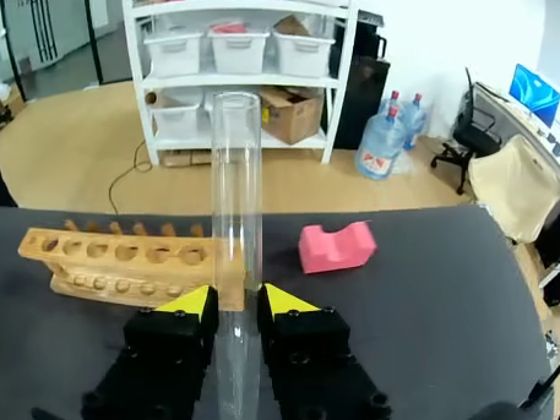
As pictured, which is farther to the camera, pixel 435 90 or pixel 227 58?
pixel 435 90

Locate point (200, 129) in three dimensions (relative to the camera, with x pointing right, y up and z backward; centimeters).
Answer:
(-48.2, 49.6, -148.0)

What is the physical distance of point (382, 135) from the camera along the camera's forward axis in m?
1.439

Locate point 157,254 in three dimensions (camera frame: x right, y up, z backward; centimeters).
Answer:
(-10.1, -3.8, -19.7)

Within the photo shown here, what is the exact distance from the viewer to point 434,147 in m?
2.118

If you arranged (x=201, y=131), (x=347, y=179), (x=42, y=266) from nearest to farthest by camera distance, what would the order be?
(x=42, y=266)
(x=201, y=131)
(x=347, y=179)

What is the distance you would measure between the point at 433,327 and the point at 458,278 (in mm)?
101

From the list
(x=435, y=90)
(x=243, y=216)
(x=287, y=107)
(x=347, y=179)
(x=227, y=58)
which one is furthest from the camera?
(x=435, y=90)

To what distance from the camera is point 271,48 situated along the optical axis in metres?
1.277

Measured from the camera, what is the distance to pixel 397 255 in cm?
33.1

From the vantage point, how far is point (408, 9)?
1.327 meters

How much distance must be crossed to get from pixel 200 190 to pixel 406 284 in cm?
131.5

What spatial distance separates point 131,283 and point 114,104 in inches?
105.20

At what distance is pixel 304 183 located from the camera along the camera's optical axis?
1559 millimetres

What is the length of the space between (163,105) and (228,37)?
1.847 feet

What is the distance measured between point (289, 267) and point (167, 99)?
1419 mm

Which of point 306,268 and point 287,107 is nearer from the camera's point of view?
point 306,268

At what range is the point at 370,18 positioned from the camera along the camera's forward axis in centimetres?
129.2

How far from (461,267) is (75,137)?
256.5 cm

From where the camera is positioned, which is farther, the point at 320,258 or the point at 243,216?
the point at 320,258

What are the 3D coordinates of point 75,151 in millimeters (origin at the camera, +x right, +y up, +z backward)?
(-1628, 457, -1563)

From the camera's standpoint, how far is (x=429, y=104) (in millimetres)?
1974

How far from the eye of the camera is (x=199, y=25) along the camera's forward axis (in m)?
1.279
